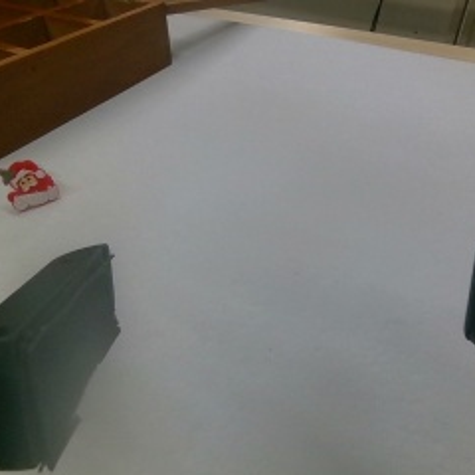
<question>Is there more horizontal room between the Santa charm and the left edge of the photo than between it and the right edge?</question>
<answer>No.</answer>
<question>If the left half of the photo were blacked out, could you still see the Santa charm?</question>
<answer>No.</answer>
